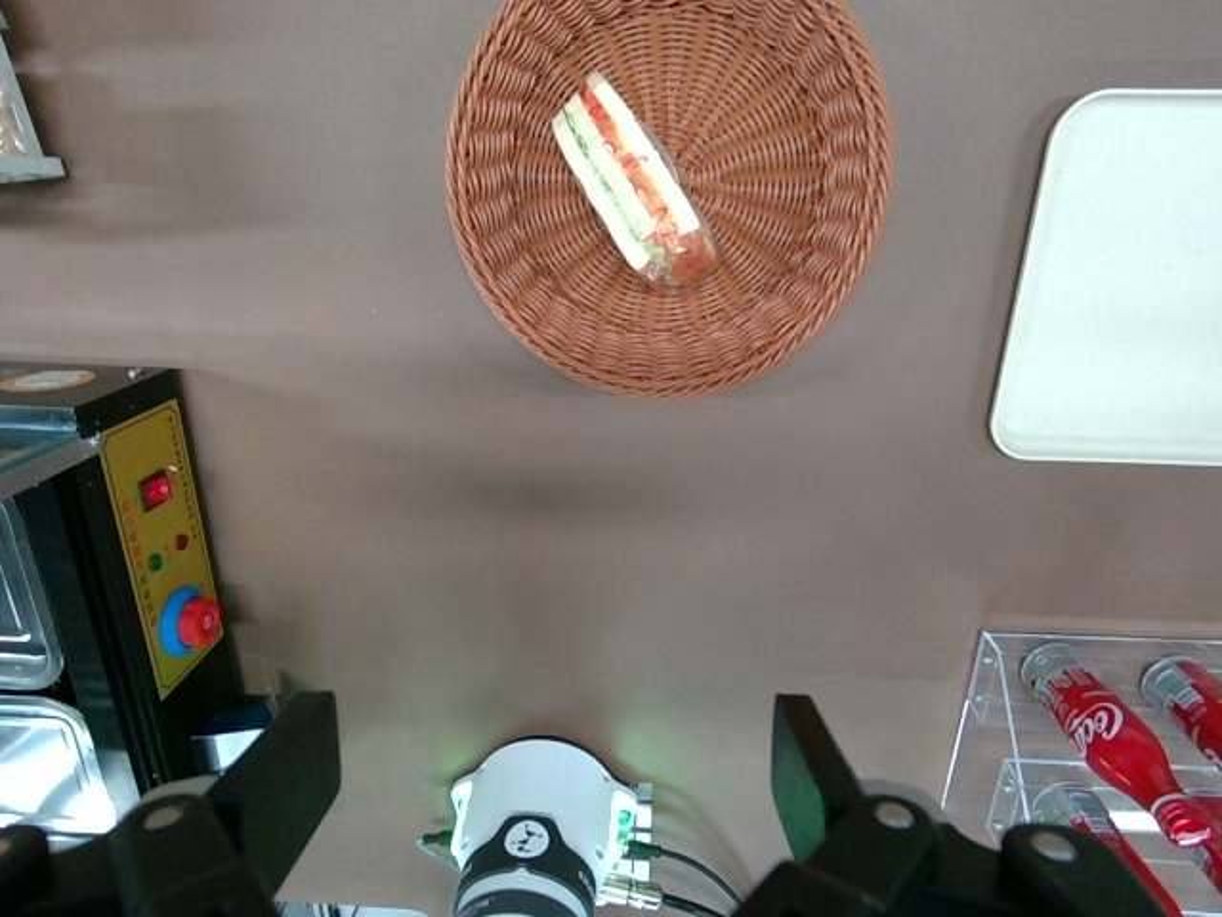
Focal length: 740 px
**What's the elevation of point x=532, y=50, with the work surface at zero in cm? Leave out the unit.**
3.1

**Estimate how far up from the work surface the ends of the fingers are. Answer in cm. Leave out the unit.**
44.8

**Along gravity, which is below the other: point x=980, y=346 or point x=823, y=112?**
point x=980, y=346

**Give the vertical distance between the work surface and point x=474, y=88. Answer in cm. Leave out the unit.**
5.7

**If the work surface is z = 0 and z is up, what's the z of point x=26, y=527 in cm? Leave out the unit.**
13.7

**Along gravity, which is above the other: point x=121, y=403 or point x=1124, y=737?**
point x=1124, y=737

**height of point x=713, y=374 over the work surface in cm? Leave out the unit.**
5.2

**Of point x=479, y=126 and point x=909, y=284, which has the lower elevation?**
point x=909, y=284

